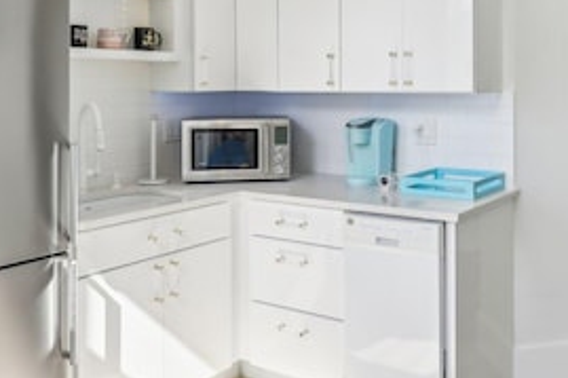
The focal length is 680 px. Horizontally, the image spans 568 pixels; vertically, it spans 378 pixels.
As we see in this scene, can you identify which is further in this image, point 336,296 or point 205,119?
point 205,119

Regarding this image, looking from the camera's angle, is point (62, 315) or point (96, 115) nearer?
point (62, 315)

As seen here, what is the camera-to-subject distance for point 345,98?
3581mm

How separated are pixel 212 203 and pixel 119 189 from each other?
0.55m

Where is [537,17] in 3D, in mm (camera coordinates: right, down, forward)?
(1172, -786, 2929)

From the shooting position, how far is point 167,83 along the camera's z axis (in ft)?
11.2

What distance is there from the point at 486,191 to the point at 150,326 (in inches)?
58.4

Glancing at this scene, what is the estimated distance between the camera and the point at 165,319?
293 centimetres

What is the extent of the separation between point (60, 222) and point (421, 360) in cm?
140

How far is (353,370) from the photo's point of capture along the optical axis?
9.52 ft

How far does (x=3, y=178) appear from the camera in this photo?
7.35 ft

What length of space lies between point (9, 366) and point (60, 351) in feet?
0.55

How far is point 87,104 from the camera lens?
3082mm

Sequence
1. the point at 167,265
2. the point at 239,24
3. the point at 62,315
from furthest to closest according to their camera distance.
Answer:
the point at 239,24 → the point at 167,265 → the point at 62,315

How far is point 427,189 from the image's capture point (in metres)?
2.97

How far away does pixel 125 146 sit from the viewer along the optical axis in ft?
11.3

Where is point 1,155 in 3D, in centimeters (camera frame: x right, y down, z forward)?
(-85, -12, 222)

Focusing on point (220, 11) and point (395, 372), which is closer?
point (395, 372)

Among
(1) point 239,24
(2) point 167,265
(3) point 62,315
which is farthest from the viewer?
(1) point 239,24

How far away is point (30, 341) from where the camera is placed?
2.38 m

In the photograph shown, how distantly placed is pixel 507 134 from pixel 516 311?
2.67 feet

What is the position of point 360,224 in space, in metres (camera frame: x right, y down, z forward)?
(0.32, 0.14, 2.80)

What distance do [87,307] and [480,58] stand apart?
180 centimetres
